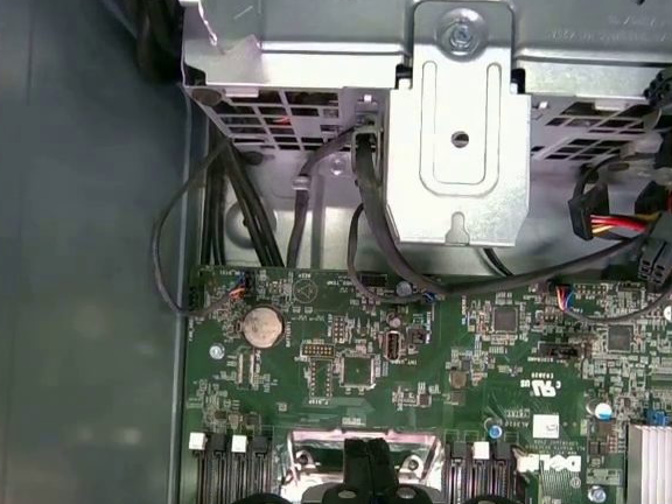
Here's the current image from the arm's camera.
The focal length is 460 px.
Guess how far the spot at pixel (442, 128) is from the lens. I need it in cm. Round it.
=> It's 16 cm away.
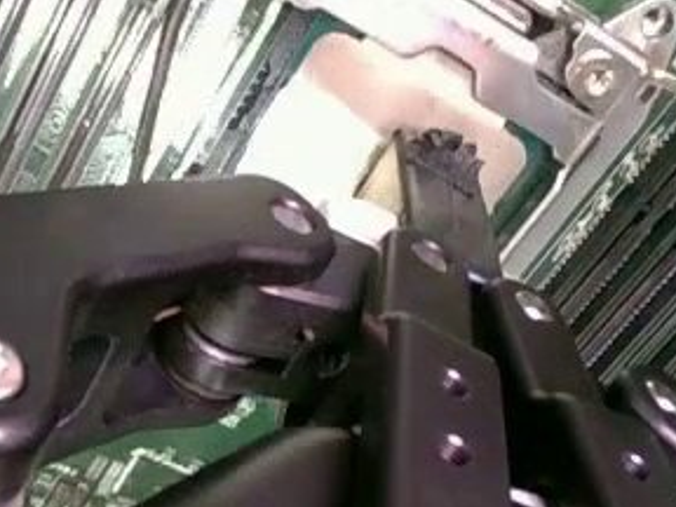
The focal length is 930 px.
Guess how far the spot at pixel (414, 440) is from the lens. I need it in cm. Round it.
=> It's 8 cm away.
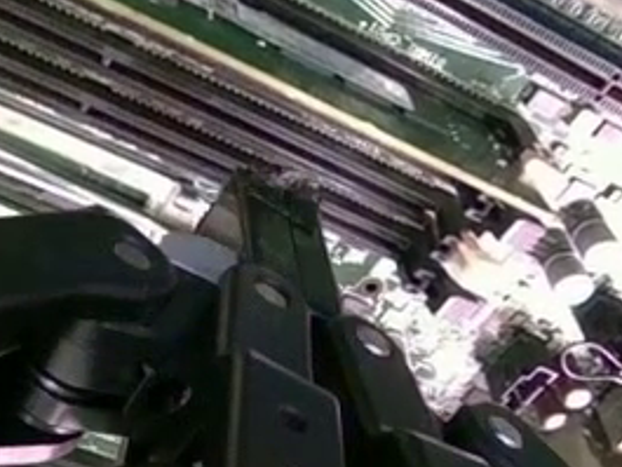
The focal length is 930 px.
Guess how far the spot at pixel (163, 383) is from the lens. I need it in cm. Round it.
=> It's 11 cm away.
